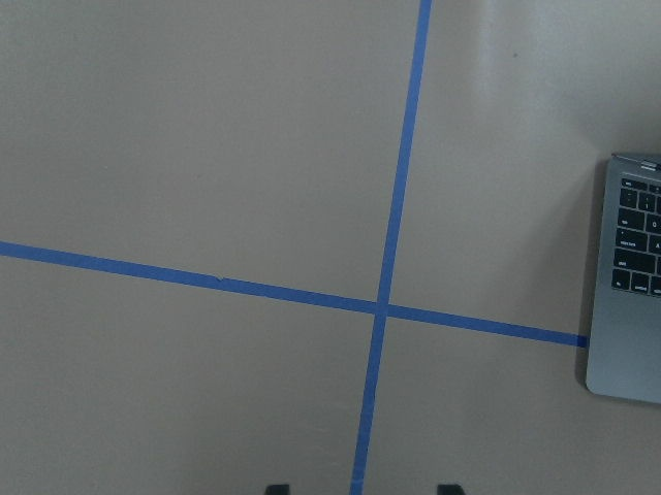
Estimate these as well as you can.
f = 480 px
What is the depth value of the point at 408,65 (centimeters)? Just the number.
42.2
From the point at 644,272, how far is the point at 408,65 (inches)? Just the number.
11.1
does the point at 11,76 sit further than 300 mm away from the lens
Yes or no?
Yes.
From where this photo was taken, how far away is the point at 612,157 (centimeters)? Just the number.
44.0
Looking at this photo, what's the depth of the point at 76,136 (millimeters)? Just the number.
374
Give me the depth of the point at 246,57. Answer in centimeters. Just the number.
40.1
